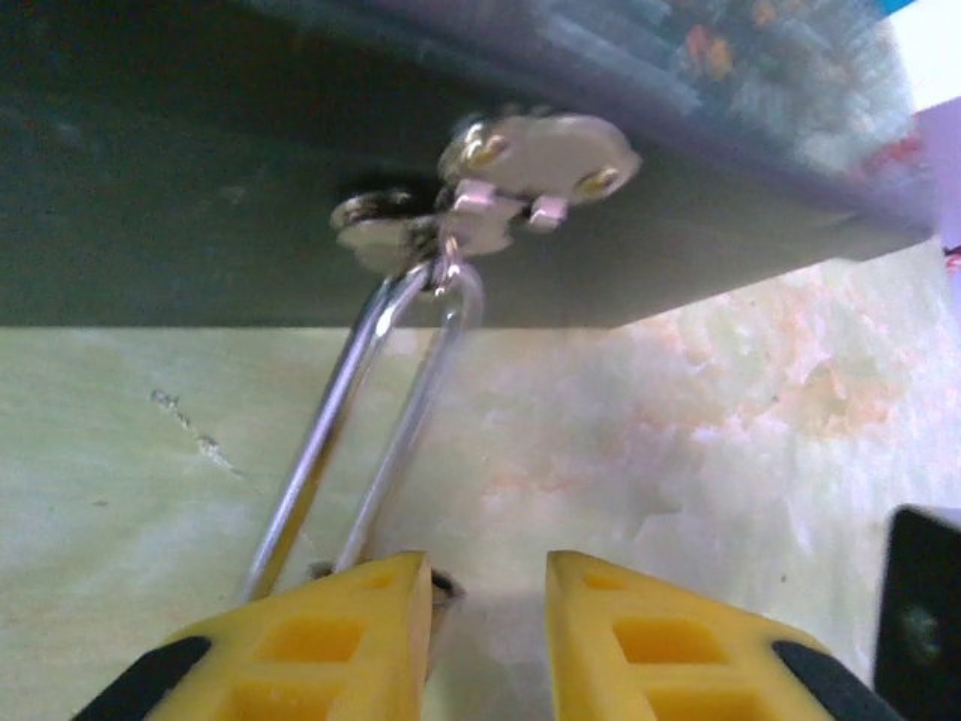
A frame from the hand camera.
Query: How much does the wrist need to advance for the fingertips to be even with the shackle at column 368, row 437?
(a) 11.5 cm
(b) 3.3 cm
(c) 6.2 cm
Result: (b)
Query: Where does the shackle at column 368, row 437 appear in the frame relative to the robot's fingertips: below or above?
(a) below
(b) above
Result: (b)
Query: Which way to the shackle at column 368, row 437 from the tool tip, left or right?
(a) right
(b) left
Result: (b)
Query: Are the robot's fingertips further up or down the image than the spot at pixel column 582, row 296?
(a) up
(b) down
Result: (b)
